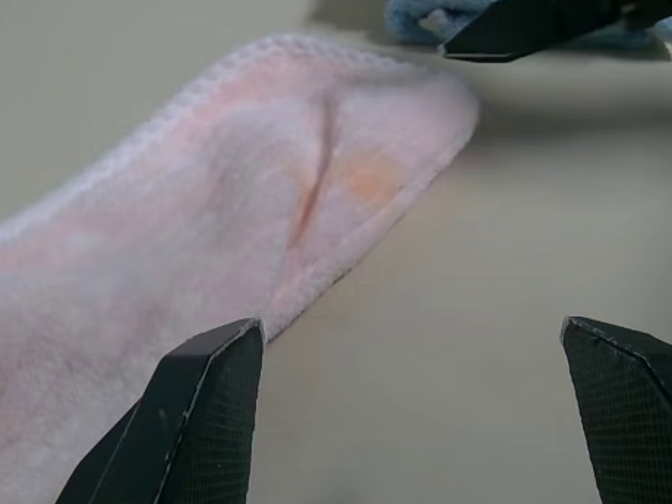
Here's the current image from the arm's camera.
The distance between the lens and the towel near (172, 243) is 188 mm.
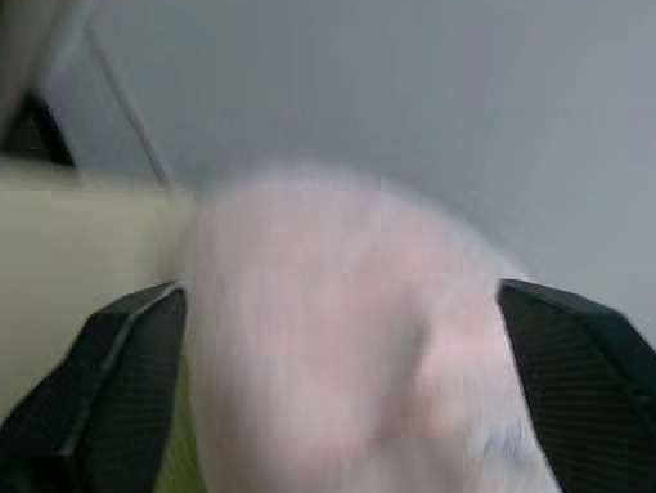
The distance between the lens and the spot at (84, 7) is 836 mm.
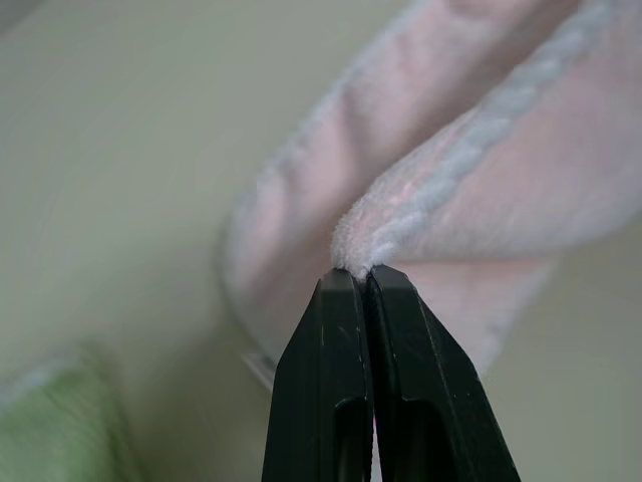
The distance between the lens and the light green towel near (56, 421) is 145 mm.
